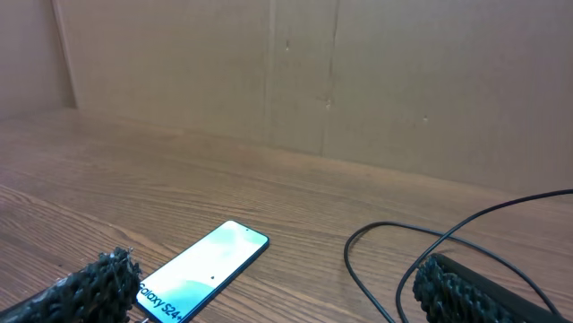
greater camera distance (the surface at x=98, y=32, the surface at x=328, y=301)	surface at x=98, y=32
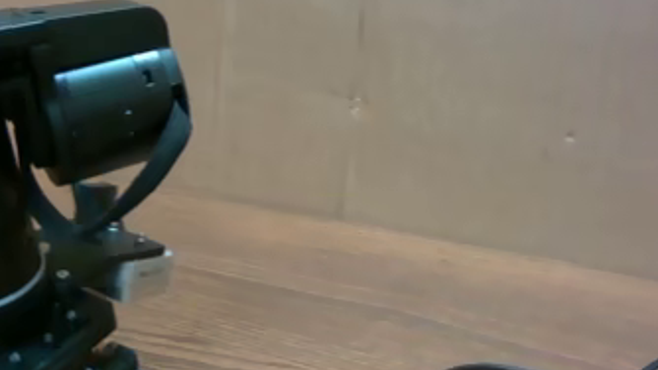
greater camera distance (the surface at x=402, y=241, the surface at x=40, y=56)	surface at x=402, y=241
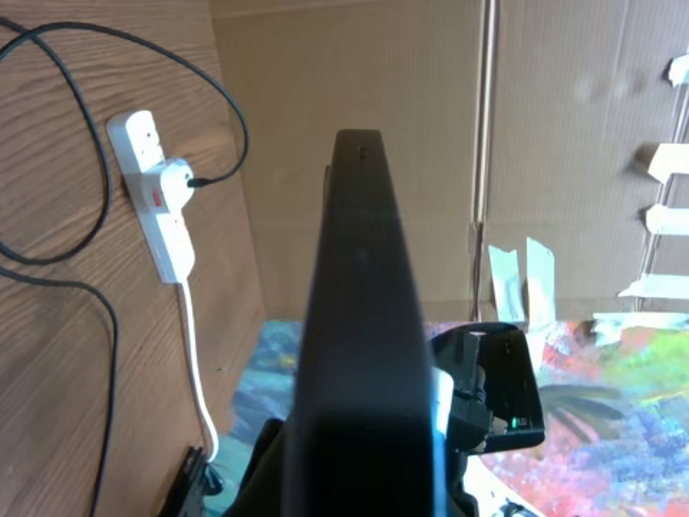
greater camera distance (the surface at x=20, y=267, the surface at x=617, y=335)	surface at x=617, y=335
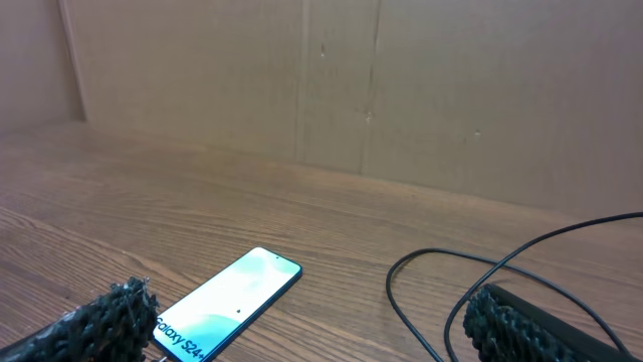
greater camera distance (the surface at x=132, y=306, the surface at x=459, y=83)	surface at x=459, y=83
